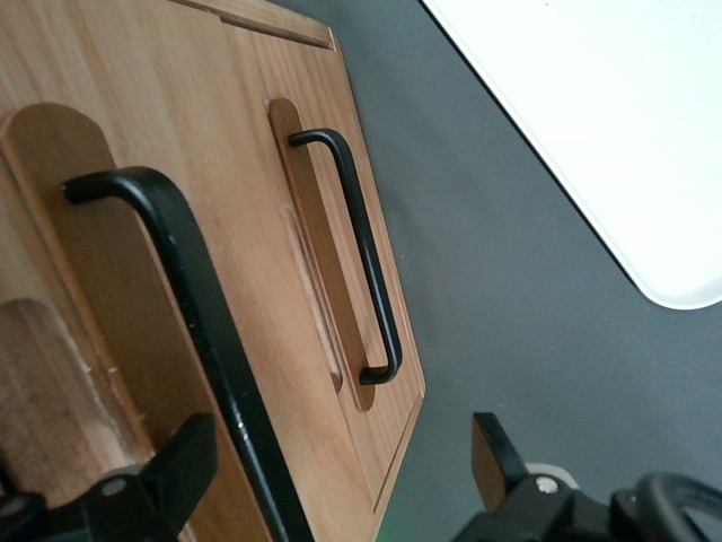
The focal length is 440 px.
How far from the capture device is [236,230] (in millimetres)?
199

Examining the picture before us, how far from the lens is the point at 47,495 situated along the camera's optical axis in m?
0.118

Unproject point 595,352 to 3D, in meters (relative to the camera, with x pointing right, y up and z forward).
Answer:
(0.198, -0.070, 0.373)

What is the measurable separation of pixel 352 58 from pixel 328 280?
19.7cm

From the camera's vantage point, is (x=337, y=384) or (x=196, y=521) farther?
(x=337, y=384)

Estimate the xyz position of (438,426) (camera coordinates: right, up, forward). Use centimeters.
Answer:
(7.6, -16.3, 45.6)

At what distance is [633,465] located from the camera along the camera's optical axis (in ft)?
1.306

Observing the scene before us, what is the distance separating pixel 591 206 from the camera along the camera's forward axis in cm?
33.2

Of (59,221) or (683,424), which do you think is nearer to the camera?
(59,221)

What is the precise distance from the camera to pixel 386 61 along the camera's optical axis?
347 millimetres

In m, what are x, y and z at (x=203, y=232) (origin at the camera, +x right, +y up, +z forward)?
(-0.067, 0.016, 0.178)

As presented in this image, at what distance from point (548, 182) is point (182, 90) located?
0.271 m

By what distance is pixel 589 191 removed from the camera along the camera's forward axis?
32.8 centimetres

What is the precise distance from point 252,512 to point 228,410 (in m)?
0.053

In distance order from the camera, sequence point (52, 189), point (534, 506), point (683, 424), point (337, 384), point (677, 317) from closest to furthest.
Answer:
point (534, 506) < point (52, 189) < point (337, 384) < point (677, 317) < point (683, 424)

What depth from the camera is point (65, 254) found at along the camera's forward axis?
11.8cm

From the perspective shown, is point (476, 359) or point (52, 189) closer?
point (52, 189)

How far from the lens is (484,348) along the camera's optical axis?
40.7 centimetres

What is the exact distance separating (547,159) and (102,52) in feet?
0.957

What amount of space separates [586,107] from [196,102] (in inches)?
10.48

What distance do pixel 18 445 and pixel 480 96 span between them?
1.102 ft

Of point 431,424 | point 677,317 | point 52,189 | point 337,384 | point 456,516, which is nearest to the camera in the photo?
point 52,189

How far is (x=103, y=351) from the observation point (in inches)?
4.93
